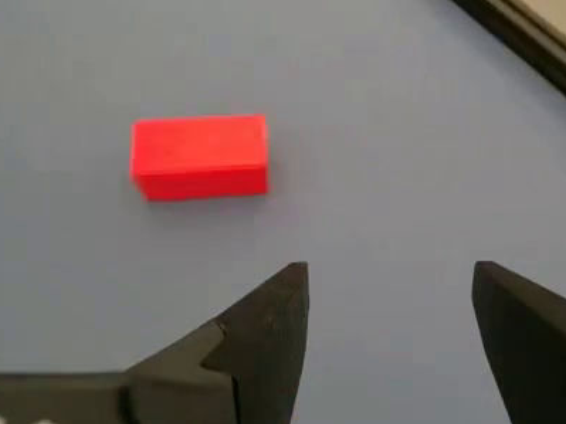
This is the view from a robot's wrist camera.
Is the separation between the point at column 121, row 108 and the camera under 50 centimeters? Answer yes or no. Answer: yes
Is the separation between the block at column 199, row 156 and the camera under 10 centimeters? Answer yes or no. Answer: no
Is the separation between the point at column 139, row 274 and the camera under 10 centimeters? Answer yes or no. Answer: no
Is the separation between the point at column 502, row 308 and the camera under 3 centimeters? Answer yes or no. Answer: no
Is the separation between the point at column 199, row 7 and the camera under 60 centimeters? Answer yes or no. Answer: yes
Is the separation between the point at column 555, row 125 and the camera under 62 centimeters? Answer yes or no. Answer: yes
